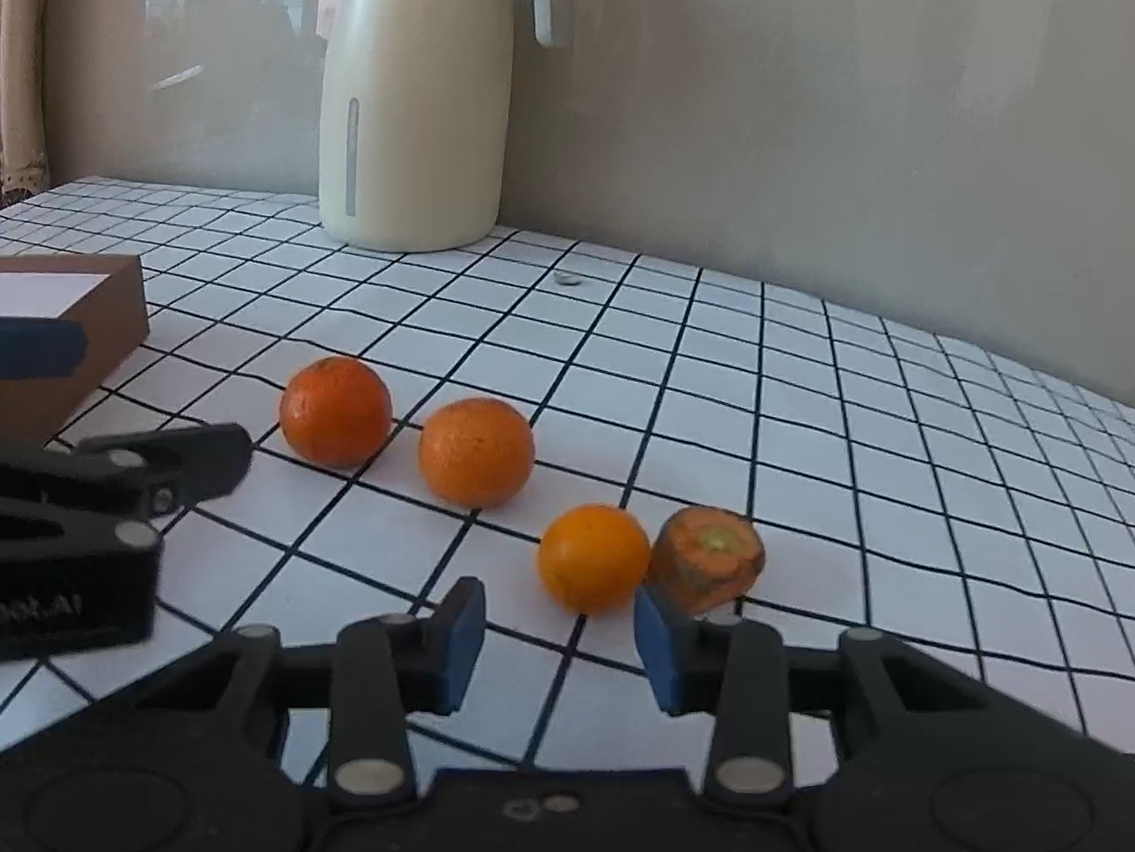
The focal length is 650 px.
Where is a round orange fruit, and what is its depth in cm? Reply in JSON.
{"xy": [334, 407], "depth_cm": 21.9}
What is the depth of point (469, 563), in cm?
20.6
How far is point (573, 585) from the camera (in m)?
0.183
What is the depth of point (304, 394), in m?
0.219
